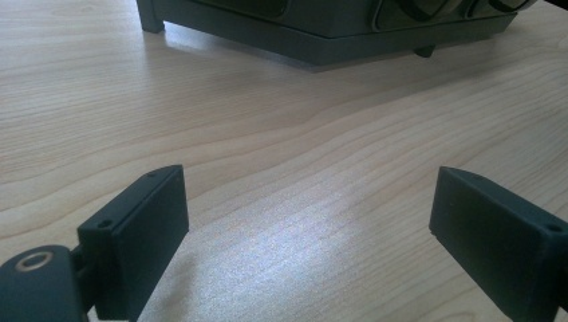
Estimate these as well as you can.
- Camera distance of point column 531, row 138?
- About 182mm.
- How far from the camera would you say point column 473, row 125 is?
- About 183mm.
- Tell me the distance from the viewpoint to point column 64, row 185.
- About 118mm.
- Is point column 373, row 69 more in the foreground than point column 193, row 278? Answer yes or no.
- No.
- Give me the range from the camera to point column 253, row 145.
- About 146mm.
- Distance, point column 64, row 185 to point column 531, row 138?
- About 254mm.
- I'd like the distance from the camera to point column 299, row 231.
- About 117mm.
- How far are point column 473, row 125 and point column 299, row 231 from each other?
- About 141mm.
